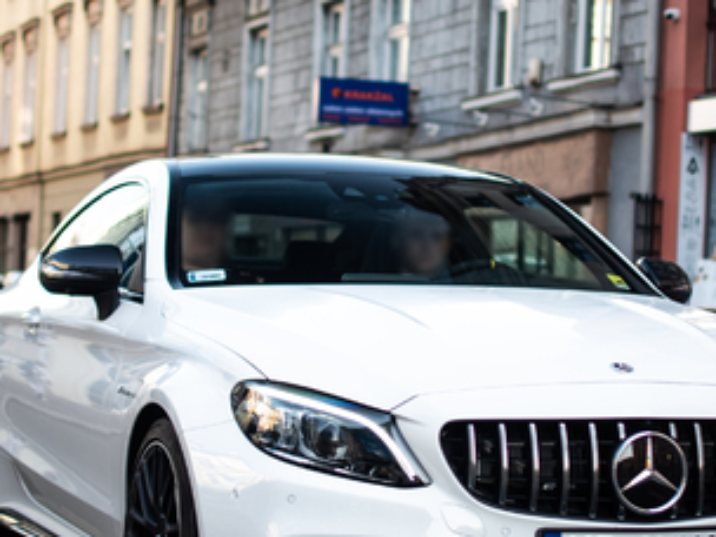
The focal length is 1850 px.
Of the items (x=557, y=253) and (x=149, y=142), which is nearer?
(x=557, y=253)

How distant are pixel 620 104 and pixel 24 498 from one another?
1547 centimetres

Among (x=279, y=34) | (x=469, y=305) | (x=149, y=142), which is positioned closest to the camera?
(x=469, y=305)

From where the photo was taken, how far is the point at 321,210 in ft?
19.1

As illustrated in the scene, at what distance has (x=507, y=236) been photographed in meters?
6.00

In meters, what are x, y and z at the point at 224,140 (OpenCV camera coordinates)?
(-2.43, -2.35, 34.28)

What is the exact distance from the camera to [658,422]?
172 inches

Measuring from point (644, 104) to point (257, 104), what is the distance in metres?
13.5

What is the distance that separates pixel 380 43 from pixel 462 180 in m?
22.3

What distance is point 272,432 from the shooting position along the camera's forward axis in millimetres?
4446

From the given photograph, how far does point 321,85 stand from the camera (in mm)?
25228

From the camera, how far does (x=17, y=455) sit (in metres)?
6.58

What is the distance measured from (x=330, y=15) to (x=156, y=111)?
8052 millimetres

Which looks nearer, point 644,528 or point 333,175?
point 644,528

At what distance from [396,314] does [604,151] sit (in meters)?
16.8

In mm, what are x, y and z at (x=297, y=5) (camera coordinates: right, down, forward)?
(-1002, -4409, 31416)

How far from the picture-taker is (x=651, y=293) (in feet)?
19.5

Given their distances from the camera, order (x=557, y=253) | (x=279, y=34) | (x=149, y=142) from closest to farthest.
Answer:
(x=557, y=253), (x=279, y=34), (x=149, y=142)

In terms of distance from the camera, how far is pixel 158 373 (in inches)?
199

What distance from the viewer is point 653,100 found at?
20.6 metres

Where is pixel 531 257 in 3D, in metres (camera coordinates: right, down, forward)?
(0.56, -0.03, 5.93)

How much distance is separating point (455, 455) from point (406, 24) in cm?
2360

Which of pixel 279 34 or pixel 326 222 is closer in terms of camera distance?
pixel 326 222
